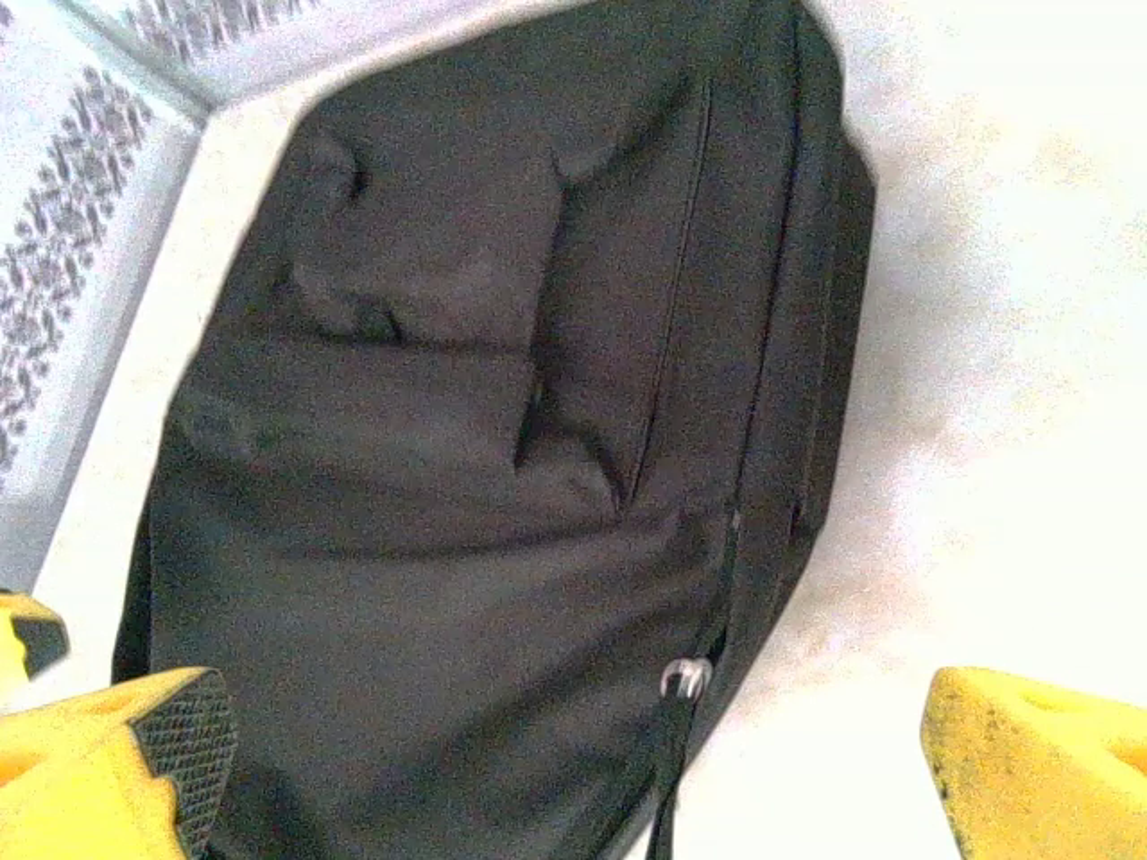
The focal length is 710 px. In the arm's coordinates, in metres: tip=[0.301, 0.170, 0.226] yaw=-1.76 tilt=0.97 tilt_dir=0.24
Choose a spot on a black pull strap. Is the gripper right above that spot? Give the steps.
Black pull strap: at (687, 679)
Spot straight below the gripper: (874, 716)
Error right in the image ≈ -0.037 m
Error up in the image ≈ 0.010 m
Image right, in the arm's axes = (cos(yaw), sin(yaw)) = (cos(-1.76), sin(-1.76)) = (-0.188, -0.982)
Image up, in the arm's axes = (-sin(yaw), cos(yaw)) = (0.982, -0.188)
Move = error right × image right + error up × image up = -0.037 × (-0.188, -0.982) + 0.010 × (0.982, -0.188) = (0.017, 0.034) m
Target = tip + move = (0.301, 0.170) + (0.017, 0.034) = (0.318, 0.204) m
Distance to move = √(0.017² + 0.034²) = 0.038 m
Lined up (within 0.02 m)? 0.038 ≥ 0.02, so no
